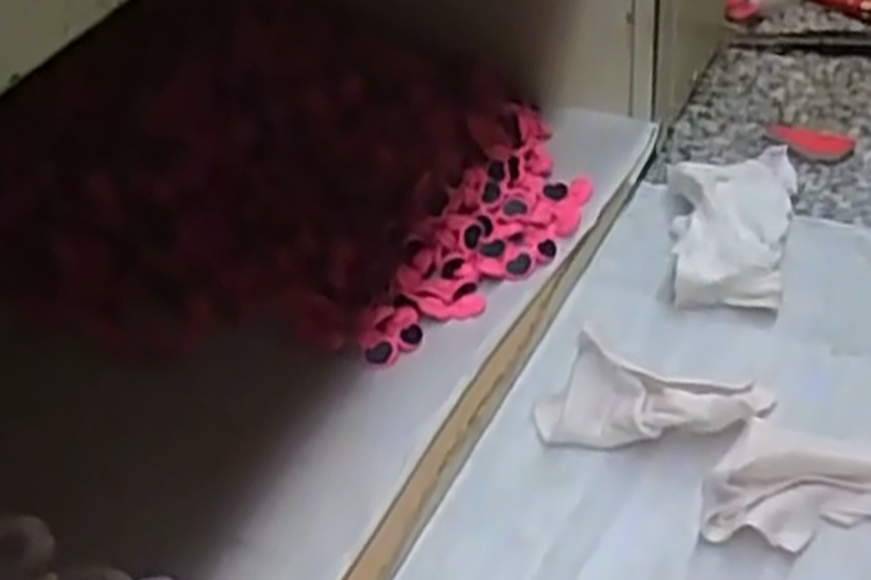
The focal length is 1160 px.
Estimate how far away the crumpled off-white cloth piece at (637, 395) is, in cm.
39.0
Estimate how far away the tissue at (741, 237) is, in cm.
46.3
